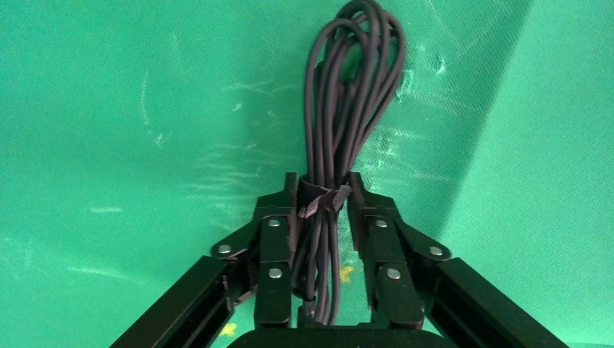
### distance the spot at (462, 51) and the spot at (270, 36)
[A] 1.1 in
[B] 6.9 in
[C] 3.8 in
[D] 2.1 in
C

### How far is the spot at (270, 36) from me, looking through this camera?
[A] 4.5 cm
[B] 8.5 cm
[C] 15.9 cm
C

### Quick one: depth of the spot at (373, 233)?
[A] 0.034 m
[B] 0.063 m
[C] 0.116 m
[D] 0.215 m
C

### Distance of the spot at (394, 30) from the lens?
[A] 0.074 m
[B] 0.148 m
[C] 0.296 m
B

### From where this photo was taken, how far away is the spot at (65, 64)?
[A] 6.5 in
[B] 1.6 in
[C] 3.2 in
A

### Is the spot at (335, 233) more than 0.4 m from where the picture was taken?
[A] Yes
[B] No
B

